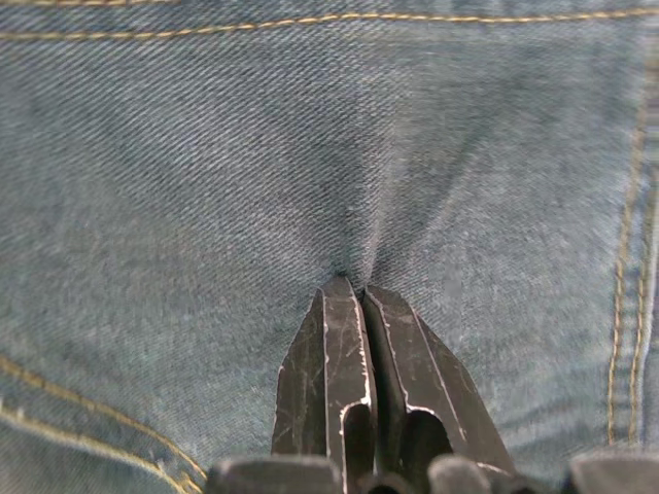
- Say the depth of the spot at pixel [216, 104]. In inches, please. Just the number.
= 3.2
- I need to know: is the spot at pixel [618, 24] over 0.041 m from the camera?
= Yes.
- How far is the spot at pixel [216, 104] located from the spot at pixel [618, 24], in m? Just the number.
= 0.089
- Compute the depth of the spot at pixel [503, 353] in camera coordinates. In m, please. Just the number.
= 0.116
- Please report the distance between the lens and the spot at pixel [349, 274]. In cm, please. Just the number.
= 9.9
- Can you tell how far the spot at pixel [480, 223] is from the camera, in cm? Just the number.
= 10.3
